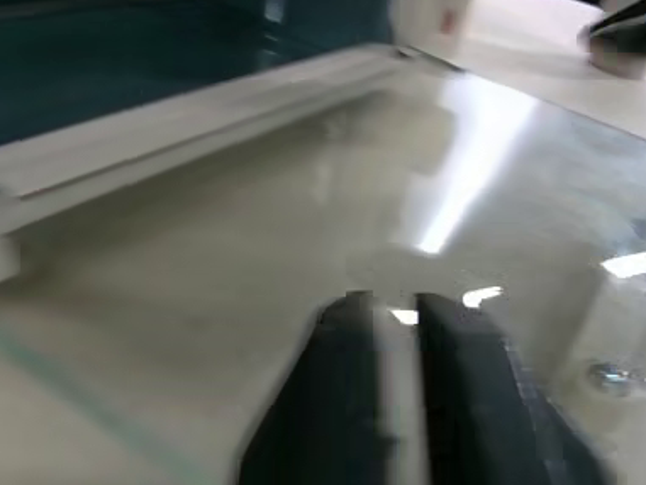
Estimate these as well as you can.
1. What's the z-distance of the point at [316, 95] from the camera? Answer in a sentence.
Judging by eye, the point at [316, 95] is 0.279 meters from the camera.
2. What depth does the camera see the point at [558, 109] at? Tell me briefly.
The point at [558, 109] is at a depth of 0.381 meters.
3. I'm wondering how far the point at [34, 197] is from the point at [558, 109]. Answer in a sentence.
Measured in 3D, the distance from the point at [558, 109] to the point at [34, 197] is 0.302 meters.
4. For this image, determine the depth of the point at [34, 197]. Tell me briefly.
The scene depth at the point at [34, 197] is 0.170 meters.
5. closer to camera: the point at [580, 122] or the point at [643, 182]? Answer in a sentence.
Comparing the point at [580, 122] and the point at [643, 182], the smaller distance from the camera belongs to the point at [643, 182].
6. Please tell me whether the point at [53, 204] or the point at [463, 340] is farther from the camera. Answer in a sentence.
From the camera's viewpoint, the farther of the point at [53, 204] and the point at [463, 340] is the point at [53, 204].
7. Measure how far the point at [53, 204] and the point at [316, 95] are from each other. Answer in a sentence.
distance from the point at [53, 204] to the point at [316, 95] is roughly 0.134 meters
